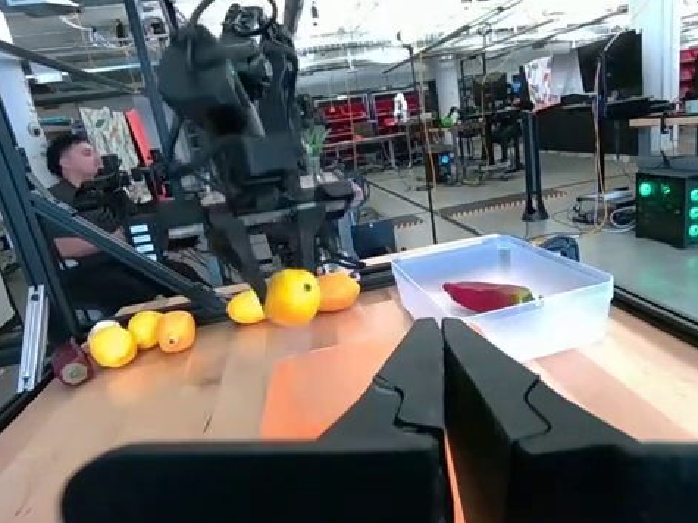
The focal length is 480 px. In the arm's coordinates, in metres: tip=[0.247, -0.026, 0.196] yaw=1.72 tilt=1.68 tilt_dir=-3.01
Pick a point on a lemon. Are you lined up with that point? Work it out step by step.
Lemon: at (294, 294)
Spot straight below the gripper: below the image
Offset right in the image ≈ -0.108 m
Offset up in the image ≈ 0.311 m
Image right, in the arm's axes = (cos(yaw), sin(yaw)) = (cos(1.72), sin(1.72)) = (-0.149, 0.989)
Image up, in the arm's axes = (-sin(yaw), cos(yaw)) = (-0.989, -0.149)
Move = offset right × image right + offset up × image up = -0.108 × (-0.149, 0.989) + 0.311 × (-0.989, -0.149) = (-0.291, -0.153) m
New position = tip + move = (0.247, -0.026) + (-0.291, -0.153) = (-0.044, -0.179) m
Length of the move = √((-0.291)² + (-0.153)²) = 0.329 m
Lined up (within 0.02 m)? 0.329 ≥ 0.02, so no
